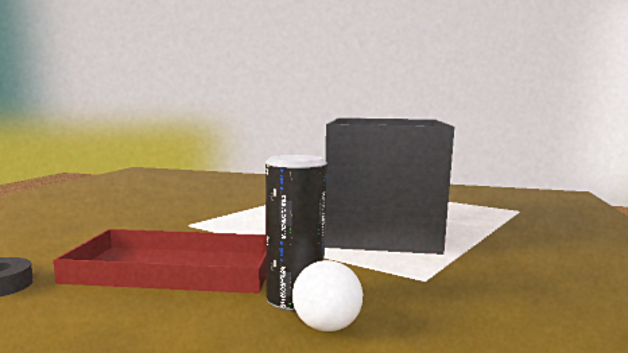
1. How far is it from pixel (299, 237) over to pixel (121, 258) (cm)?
26 centimeters
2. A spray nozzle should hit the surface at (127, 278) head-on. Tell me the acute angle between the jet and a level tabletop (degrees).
0 deg
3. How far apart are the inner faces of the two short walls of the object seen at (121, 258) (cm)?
20 centimeters
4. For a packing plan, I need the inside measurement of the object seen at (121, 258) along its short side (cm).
11 centimeters
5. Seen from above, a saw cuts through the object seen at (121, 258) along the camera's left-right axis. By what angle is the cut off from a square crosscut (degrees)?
87 deg
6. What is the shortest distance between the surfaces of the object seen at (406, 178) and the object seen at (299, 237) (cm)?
14 centimeters
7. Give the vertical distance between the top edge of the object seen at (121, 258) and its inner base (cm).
2 centimeters
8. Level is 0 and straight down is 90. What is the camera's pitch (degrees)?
9 deg
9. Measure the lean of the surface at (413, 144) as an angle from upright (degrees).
0 deg
